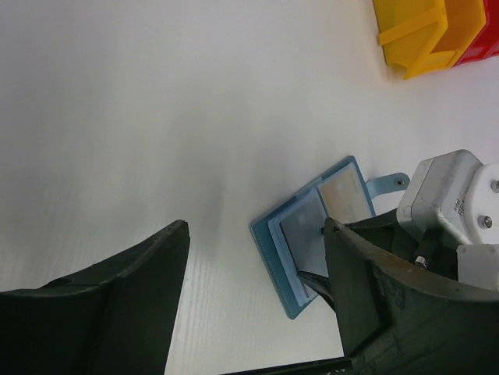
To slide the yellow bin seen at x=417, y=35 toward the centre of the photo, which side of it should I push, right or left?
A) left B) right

B) right

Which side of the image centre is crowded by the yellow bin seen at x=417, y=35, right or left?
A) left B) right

B) right

